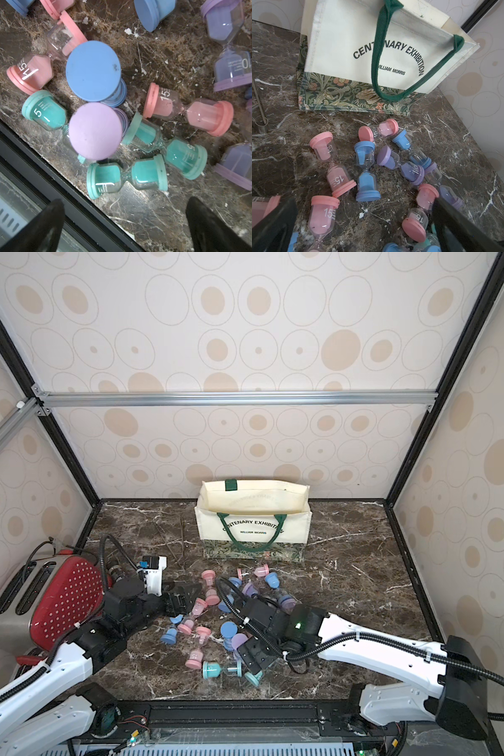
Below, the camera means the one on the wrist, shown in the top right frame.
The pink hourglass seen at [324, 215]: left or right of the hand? Left.
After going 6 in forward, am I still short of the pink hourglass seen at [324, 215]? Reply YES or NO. NO
